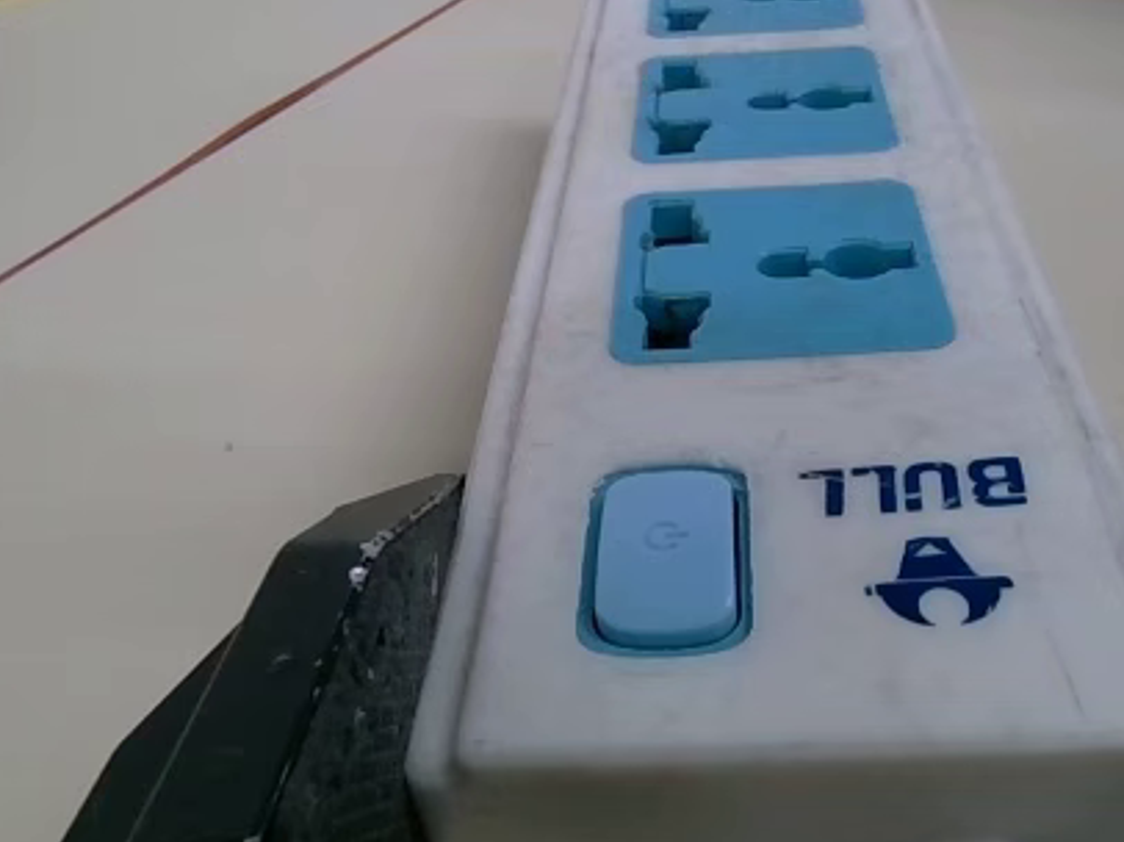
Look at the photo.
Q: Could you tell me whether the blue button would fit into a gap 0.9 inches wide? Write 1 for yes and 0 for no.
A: 1
